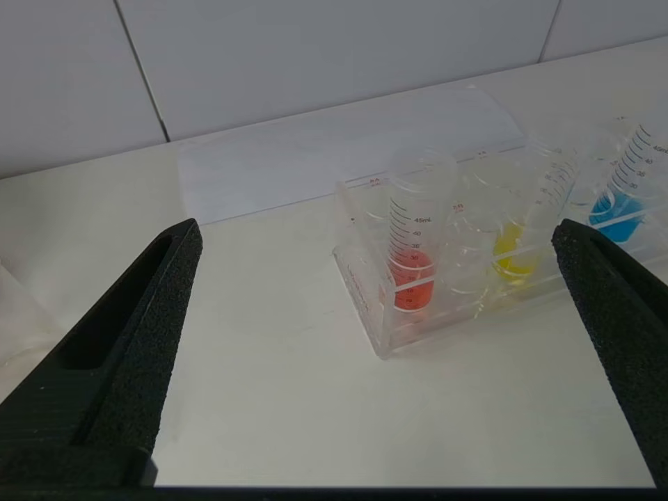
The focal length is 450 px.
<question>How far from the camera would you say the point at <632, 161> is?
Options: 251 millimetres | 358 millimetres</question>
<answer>251 millimetres</answer>
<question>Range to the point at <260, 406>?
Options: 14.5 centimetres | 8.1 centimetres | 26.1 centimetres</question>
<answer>26.1 centimetres</answer>
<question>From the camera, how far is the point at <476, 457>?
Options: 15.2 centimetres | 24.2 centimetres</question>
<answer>24.2 centimetres</answer>
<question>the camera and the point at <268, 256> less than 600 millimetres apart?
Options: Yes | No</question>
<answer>Yes</answer>
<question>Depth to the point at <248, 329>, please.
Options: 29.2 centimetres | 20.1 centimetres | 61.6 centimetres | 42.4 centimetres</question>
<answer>29.2 centimetres</answer>
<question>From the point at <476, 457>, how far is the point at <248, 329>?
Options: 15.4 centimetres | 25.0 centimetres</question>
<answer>15.4 centimetres</answer>
